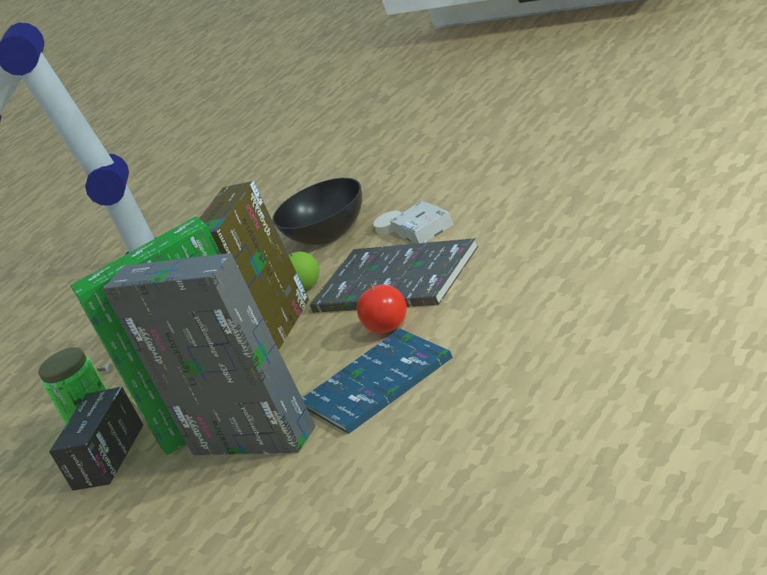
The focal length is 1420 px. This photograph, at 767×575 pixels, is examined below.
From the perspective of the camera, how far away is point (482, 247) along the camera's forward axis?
7.251 feet

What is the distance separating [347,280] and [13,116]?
1.920m

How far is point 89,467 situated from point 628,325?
30.68 inches

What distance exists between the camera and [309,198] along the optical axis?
2.511m

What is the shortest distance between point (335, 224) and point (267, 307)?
10.97 inches

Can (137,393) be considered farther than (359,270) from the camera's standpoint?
No

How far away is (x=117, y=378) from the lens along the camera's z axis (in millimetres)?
2291

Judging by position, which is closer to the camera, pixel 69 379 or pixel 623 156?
pixel 69 379

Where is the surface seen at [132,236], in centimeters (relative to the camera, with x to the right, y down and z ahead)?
(-45.4, -9.3, 257.2)

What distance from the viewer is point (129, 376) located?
1965 millimetres

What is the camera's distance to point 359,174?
103.70 inches

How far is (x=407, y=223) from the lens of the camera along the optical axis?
7.601 feet

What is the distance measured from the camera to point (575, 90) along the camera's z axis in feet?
8.510

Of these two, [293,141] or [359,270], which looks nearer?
[359,270]

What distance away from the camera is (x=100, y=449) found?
79.20 inches

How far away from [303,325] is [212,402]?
328 millimetres

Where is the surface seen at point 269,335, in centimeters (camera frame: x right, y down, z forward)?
(-15.1, 6.4, 187.0)
